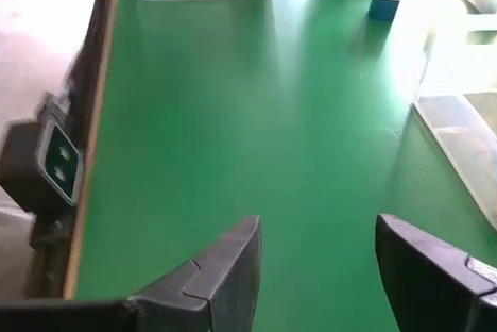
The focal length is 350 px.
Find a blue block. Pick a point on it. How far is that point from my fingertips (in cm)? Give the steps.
Where the fingertips would meet: pixel (324, 228), depth ~ 10.9 cm
Blue block: pixel (383, 1), depth ~ 43.7 cm
Forward = object depth - fingertip depth = 43.7 - 10.9 = 32.8 cm
Right of the fingertips ~ 10.7 cm
Down from the fingertips ~ -23.0 cm
Total distance = sqrt(forward**2 + right**2 + down**2) = sqrt(32.8**2 + 10.7**2 + (-23.0)**2) = 41.5 cm
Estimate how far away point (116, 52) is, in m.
0.357
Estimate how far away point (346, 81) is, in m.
0.365
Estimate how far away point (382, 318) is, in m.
0.215
